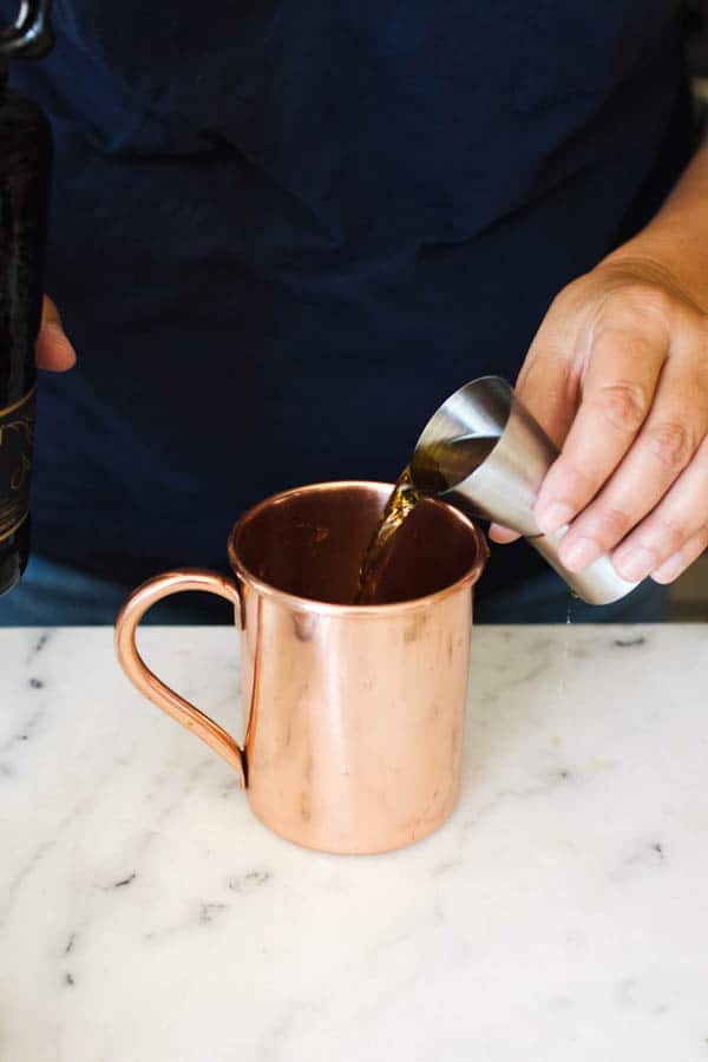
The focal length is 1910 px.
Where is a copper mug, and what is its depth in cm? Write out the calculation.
Position in the image: (339, 666)
Endpoints: (321, 485), (356, 850)
Apparent span = sqrt((356 - 321)^2 + (850 - 485)^2) = 367 px
Actual span ≈ 12.1 cm
Distance = focal length * actual span / apparent span = 1910 * 12.1 / 367 = 63.0 cm
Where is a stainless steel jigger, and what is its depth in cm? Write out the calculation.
Position in the image: (500, 473)
Endpoints: (444, 405), (607, 603)
Apparent span = sqrt((607 - 444)^2 + (603 - 405)^2) = 256 px
Actual span ≈ 8.3 cm
Distance = focal length * actual span / apparent span = 1910 * 8.3 / 256 = 61.9 cm
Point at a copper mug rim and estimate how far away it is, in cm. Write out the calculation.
Position in the image: (335, 607)
Endpoints: (227, 545), (486, 559)
Apparent span = sqrt((486 - 227)^2 + (559 - 545)^2) = 259 px
Actual span ≈ 8.4 cm
Distance = focal length * actual span / apparent span = 1910 * 8.4 / 259 = 61.9 cm
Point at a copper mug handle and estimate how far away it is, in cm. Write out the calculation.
Position in the image: (151, 679)
Endpoints: (156, 577), (243, 787)
Apparent span = sqrt((243 - 156)^2 + (787 - 577)^2) = 227 px
Actual span ≈ 7.6 cm
Distance = focal length * actual span / apparent span = 1910 * 7.6 / 227 = 63.9 cm
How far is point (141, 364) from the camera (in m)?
0.81
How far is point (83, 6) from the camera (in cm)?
68.1
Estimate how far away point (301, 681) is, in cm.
61.2
